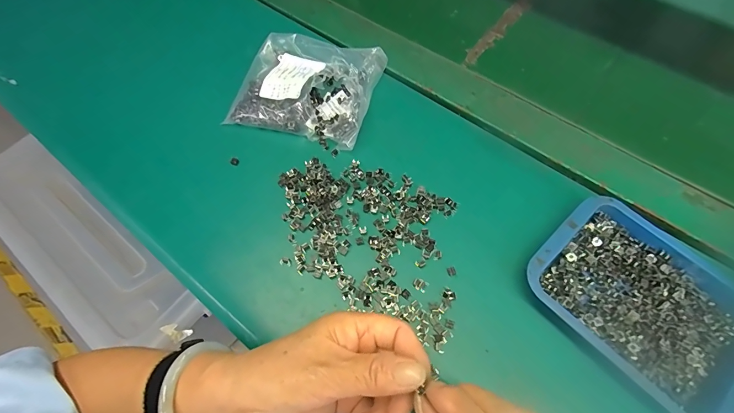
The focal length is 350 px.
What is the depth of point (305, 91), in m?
0.360
